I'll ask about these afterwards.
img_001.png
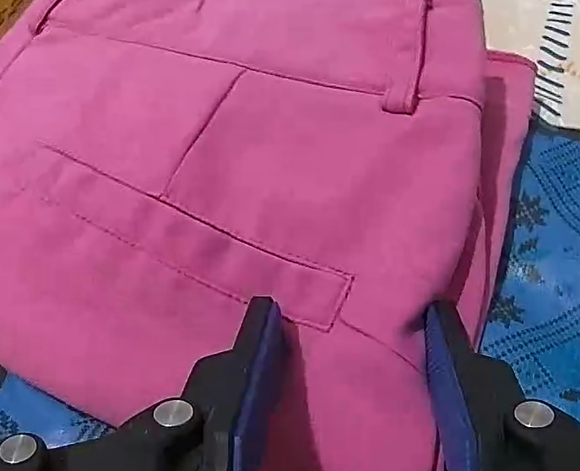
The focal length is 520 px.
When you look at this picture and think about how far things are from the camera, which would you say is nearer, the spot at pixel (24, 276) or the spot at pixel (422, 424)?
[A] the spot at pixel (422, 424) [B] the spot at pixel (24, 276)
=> A
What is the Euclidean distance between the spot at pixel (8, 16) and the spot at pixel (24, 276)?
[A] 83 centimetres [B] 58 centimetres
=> A
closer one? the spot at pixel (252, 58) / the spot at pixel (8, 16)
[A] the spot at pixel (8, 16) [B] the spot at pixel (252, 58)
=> B
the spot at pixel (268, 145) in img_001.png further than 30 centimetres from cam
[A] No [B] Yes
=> A
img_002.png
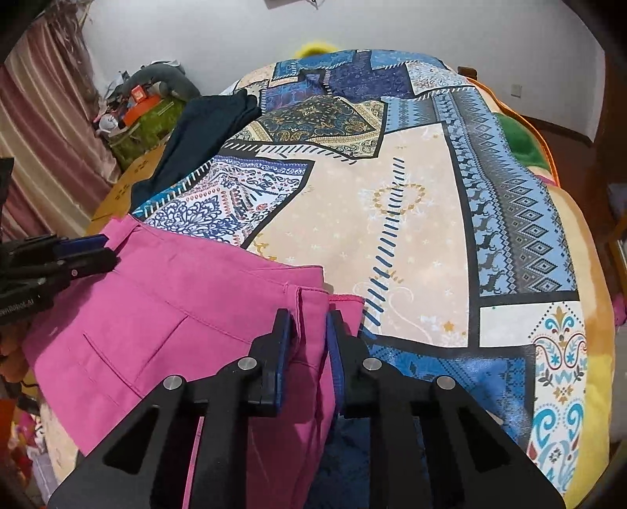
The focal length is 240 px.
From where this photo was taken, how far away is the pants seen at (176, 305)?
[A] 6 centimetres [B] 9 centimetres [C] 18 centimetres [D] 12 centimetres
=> D
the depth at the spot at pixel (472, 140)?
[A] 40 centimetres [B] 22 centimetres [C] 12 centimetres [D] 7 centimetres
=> B
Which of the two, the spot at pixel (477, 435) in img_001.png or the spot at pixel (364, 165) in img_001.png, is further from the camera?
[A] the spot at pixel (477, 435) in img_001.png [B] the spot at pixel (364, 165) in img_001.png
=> B
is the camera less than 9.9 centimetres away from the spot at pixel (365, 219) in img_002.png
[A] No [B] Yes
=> A
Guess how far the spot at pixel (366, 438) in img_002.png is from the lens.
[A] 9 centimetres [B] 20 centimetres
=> A
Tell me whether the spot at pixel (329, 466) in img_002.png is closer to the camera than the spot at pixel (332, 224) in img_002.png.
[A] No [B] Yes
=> B
